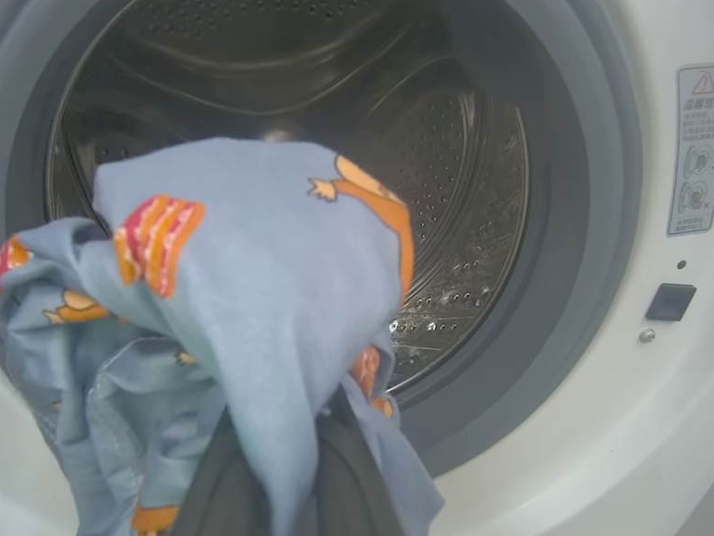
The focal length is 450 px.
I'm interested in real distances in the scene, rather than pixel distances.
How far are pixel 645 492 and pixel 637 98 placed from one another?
253 millimetres

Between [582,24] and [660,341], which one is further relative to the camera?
[660,341]

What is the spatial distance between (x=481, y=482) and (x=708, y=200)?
0.21 m

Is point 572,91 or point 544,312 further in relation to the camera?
point 544,312

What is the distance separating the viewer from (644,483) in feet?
1.02

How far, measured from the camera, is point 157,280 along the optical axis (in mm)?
69

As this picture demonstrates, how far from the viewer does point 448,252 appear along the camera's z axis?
600 millimetres

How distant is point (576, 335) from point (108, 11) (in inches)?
10.58

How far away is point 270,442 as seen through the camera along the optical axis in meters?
0.06

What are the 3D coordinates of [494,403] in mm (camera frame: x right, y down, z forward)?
(81, 80, 282)

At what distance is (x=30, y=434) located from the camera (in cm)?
22.8

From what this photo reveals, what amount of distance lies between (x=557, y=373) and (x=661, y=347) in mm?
63

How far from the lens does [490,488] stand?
31.2cm

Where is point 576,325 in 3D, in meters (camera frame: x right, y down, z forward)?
(0.117, 0.031, 0.259)

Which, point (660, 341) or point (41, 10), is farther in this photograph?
point (660, 341)

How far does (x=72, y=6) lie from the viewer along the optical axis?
147 millimetres

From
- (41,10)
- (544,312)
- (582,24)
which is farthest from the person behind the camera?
(544,312)

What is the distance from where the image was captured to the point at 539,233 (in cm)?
27.3

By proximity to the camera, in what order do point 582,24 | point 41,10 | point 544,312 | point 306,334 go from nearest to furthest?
point 306,334 → point 41,10 → point 582,24 → point 544,312

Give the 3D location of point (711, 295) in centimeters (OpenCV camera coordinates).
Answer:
(19.1, 1.5, 26.7)

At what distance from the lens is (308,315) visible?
71mm

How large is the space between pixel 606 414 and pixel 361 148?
0.35 m

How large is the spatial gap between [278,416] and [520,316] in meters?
0.25
